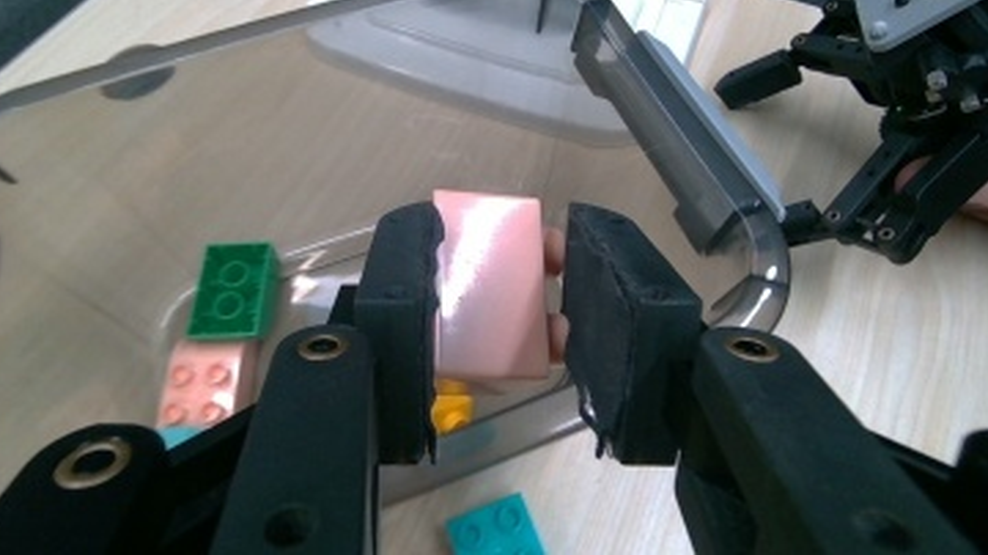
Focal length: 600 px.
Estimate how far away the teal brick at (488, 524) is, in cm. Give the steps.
Real size: about 3.1 cm
Opposite edges: (448, 524), (531, 524)
Size in pixels = 531 - 448 = 83 px
Distance = focal length * real size / size in pixels = 600 * 3.1 / 83 = 22.4 cm
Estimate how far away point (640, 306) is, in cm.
7.6
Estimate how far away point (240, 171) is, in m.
0.266
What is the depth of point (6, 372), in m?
0.185
